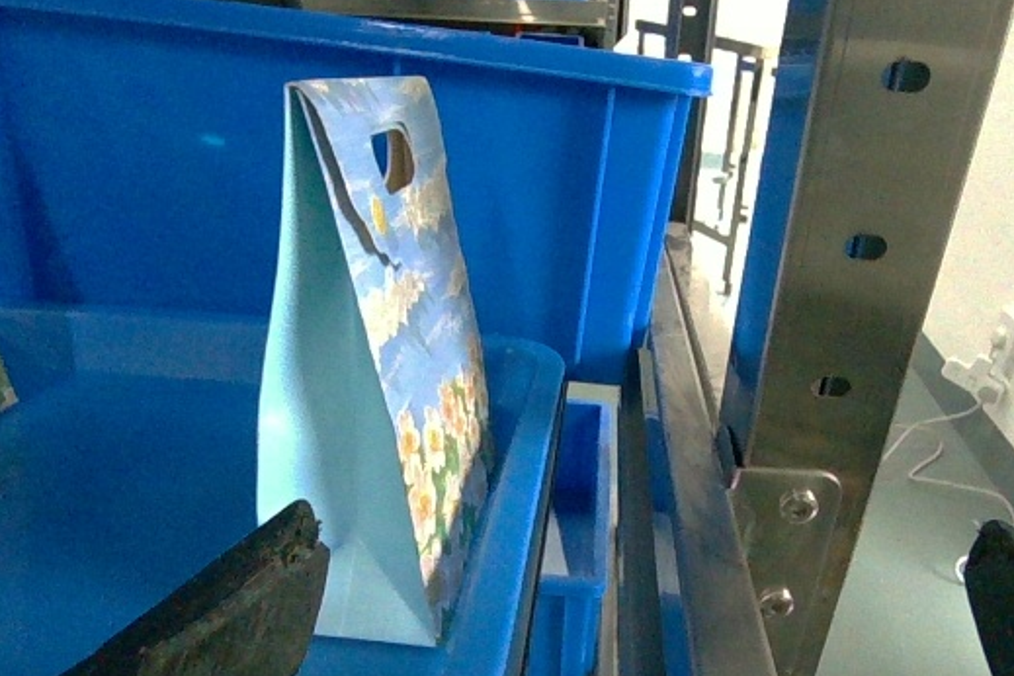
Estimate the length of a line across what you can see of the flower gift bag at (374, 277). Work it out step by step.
True span: about 16.3 cm
Edges: (374, 79), (374, 639)
Span in pixels = 639 - 79 = 560 px
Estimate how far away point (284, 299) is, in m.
0.189
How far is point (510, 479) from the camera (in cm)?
27.4
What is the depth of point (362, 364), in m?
0.199
